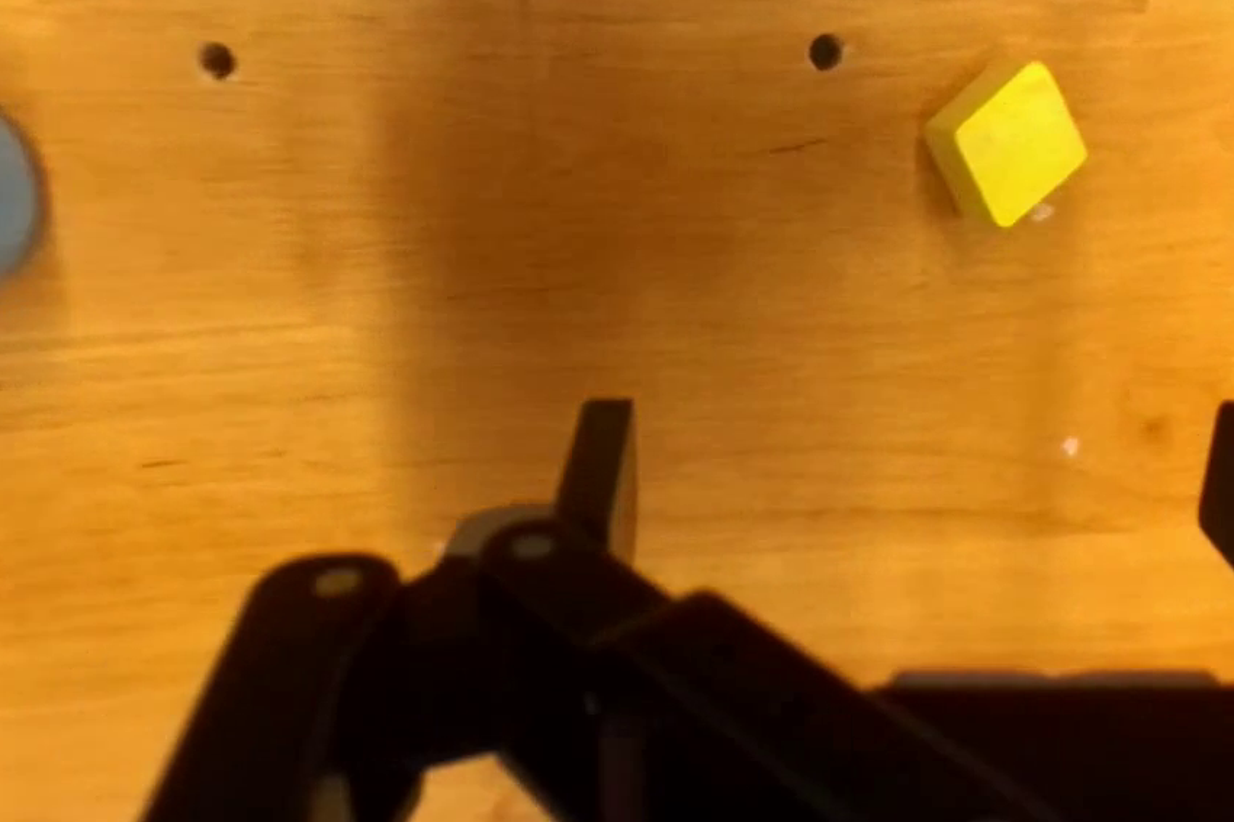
Question: I'm about to grab the block. How wide is it? No need to be exact.
Answer: 37 millimetres

